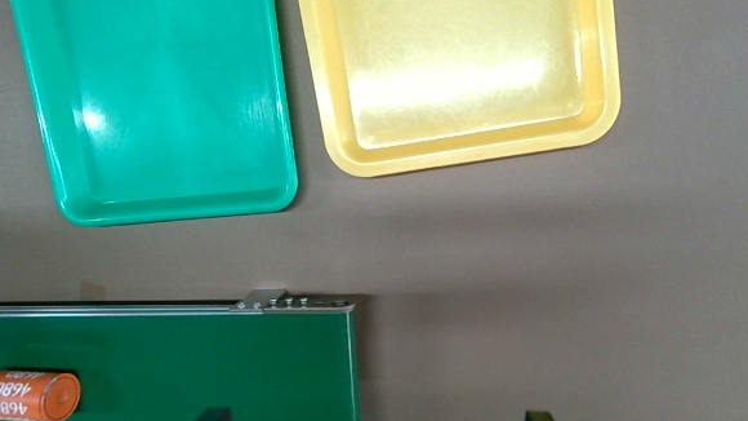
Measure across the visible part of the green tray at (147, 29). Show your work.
Real size ≈ 24.6 cm
Opposite edges: (31, 83), (278, 52)
Size in the image = √((278 − 31)² + (83 − 52)²) = 249 px
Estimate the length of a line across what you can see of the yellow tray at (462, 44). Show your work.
Real size ≈ 26.7 cm
Opposite edges: (309, 54), (614, 29)
Size in the image = √((614 − 309)² + (54 − 29)²) = 306 px
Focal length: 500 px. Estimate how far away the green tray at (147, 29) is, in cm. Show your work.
Distance from the camera = focal length × real size / size in the image = 500 × 24.6 / 249 = 49.4 cm
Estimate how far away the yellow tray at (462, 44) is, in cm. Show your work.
Distance from the camera = focal length × real size / size in the image = 500 × 26.7 / 306 = 43.6 cm
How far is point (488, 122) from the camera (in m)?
0.469
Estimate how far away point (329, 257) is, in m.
0.507
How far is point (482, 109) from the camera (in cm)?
46.7
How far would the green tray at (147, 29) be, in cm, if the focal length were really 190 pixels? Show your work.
Distance from the camera = focal length × real size / size in the image = 190 × 24.6 / 249 = 18.8 cm
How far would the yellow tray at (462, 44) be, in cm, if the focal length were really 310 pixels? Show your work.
Distance from the camera = focal length × real size / size in the image = 310 × 26.7 / 306 = 27.0 cm
